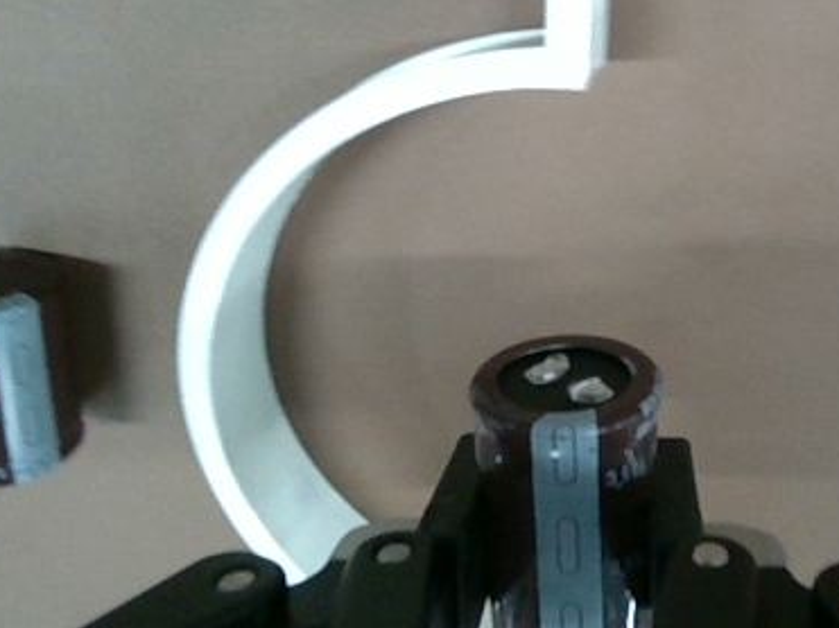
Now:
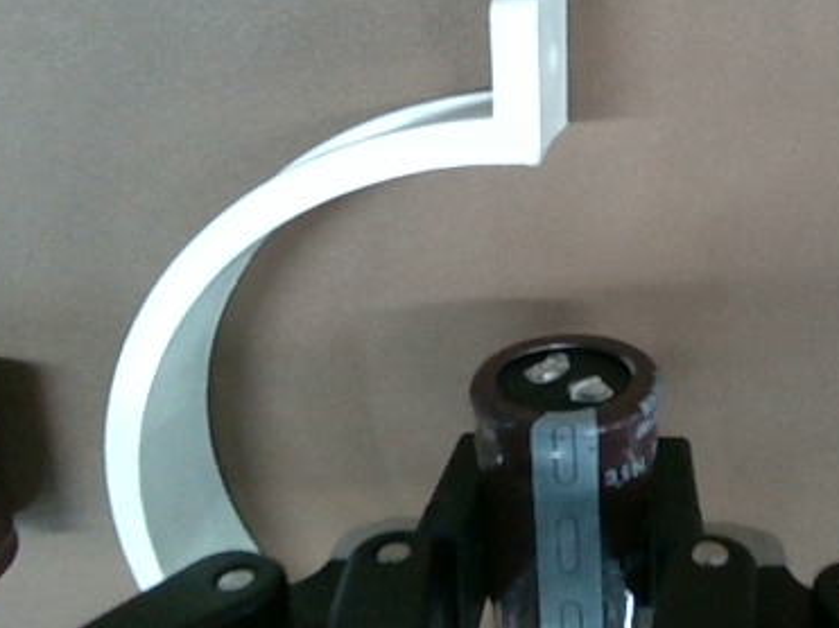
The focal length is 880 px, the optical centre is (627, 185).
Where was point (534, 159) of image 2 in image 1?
[580, 85]
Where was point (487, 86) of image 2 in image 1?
[538, 23]
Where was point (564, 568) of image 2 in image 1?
moved
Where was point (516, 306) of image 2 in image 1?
[549, 226]
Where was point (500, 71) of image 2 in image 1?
[552, 4]
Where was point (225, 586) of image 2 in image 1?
on the gripper
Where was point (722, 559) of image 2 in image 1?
on the gripper
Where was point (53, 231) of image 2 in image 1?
[133, 143]
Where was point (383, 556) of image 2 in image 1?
on the gripper
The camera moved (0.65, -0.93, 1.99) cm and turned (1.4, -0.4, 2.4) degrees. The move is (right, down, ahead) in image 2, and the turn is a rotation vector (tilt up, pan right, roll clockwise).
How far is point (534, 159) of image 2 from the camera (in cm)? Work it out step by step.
Same point in image 1: (580, 85)
Lens distortion: small
With the camera's turn undone = (580, 85) rotated by (-1.4, 0.4, -2.4) degrees = (583, 109)
Disparity in y = 109 - 159 = -50 px
Pixels from centre = 109 - 185 = -76 px
Depth = (focal length × move down - pixels from centre × move ahead) / disparity = (880 × (-0.93) - (-76) × 1.99) / (-50) = (-818.4 - (-151.24)) / (-50) = -667.16 / (-50) = 13.3 cm
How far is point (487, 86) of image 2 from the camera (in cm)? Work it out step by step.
Same point in image 1: (538, 23)
Lens distortion: small
With the camera's turn undone = (538, 23) rotated by (-1.4, 0.4, -2.4) degrees = (538, 49)
Disparity in x = 538 - 487 = 51 px
Pixels from centre = 538 - 627 = -89 px
Depth = (focal length × move right - pixels from centre × move ahead) / disparity = (880 × 0.65 - (-89) × 1.99) / 51 = (572 - (-177.11)) / 51 = 749.11 / 51 = 14.7 cm
